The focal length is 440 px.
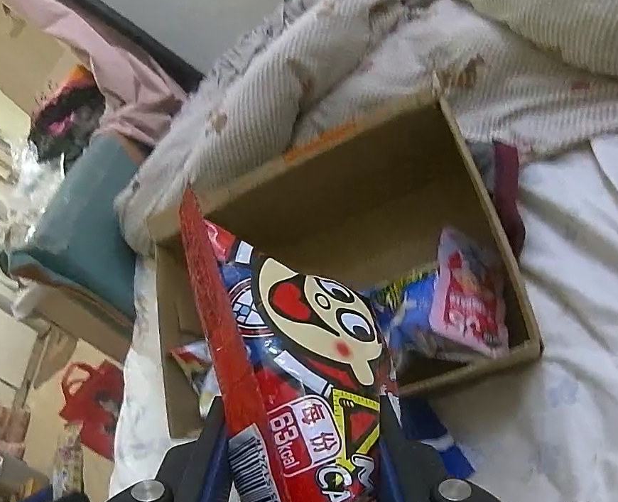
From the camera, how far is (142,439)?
475 mm

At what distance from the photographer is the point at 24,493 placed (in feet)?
3.805

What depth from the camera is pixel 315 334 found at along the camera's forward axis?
0.111 m

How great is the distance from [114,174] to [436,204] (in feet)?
2.434

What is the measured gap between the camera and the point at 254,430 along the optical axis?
93mm

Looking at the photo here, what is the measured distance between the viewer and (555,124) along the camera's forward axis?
1.256 feet

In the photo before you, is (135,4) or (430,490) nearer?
(430,490)

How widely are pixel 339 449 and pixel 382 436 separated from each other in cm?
1.1

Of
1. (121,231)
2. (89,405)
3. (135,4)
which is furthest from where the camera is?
(135,4)

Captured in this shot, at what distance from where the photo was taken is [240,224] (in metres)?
0.388

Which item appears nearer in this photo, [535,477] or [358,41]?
[535,477]

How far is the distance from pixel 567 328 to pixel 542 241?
0.082 meters

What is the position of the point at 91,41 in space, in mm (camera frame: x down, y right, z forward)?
(-578, -571, 976)

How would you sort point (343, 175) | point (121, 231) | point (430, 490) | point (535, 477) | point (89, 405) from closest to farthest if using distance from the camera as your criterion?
point (430, 490) → point (535, 477) → point (343, 175) → point (121, 231) → point (89, 405)

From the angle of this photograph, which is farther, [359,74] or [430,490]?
[359,74]

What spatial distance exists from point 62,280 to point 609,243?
72.8cm

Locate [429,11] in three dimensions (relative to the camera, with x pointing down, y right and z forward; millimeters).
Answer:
(-380, 187, 597)

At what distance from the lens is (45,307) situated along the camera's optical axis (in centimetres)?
96.2

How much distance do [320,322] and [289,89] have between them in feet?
1.664

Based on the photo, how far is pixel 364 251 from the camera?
394 millimetres

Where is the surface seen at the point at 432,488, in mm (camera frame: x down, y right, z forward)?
(45, 24, 73)

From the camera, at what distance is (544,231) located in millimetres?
329

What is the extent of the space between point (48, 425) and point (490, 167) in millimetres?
2202
